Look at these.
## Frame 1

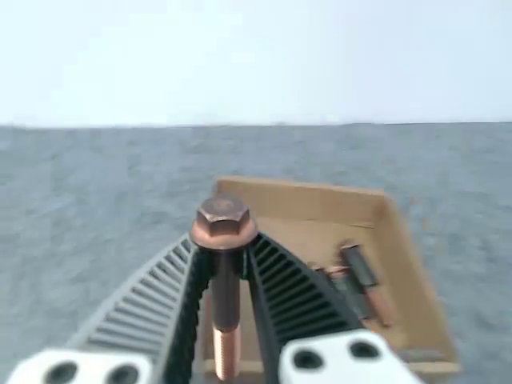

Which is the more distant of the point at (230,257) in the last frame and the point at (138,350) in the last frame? the point at (230,257) in the last frame
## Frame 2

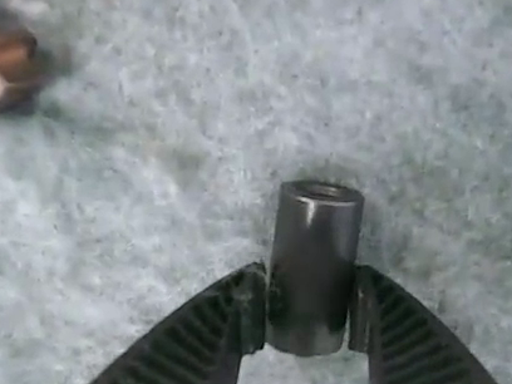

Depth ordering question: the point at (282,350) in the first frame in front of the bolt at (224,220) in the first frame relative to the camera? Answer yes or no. yes
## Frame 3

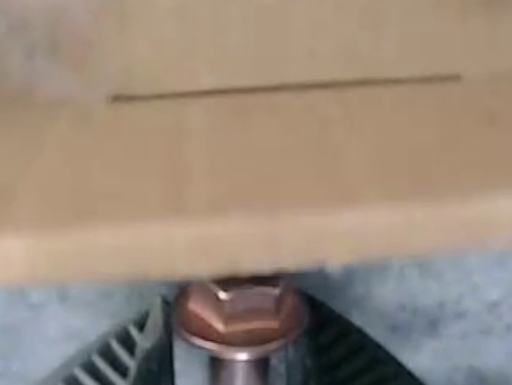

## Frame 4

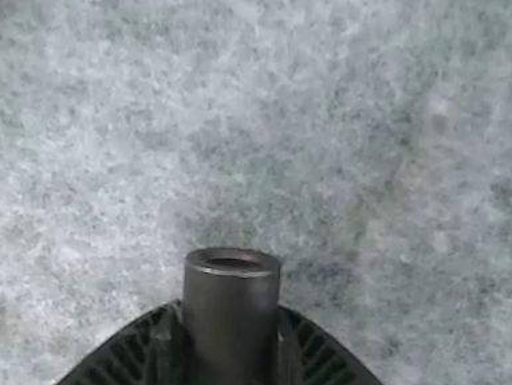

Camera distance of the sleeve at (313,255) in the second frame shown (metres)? 0.110 m
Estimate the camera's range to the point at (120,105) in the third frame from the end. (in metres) 0.122 m
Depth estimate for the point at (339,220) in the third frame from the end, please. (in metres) 0.109 m
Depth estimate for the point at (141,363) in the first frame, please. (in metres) 0.070 m
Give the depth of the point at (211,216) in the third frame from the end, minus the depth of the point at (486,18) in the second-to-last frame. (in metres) 0.026 m
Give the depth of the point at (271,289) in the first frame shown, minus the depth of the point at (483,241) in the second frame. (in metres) -0.032 m
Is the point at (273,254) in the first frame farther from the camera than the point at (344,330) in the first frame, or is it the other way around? the point at (273,254) in the first frame
